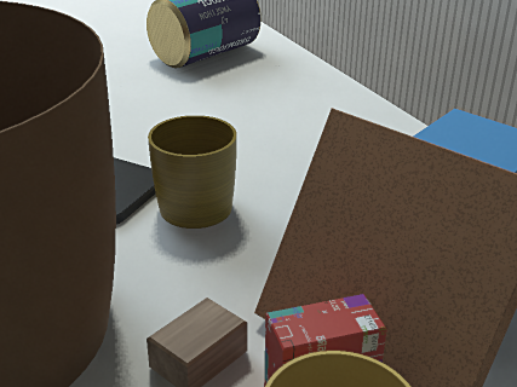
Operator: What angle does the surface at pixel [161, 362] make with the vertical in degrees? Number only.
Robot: 0
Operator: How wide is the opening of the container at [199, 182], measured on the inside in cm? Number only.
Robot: 5.9
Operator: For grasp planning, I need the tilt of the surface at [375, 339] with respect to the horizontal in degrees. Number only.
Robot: 90
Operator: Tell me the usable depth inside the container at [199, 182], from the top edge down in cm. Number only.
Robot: 6.0
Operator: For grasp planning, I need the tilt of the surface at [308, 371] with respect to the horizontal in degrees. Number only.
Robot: 90
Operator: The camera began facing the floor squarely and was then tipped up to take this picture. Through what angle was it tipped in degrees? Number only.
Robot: 58
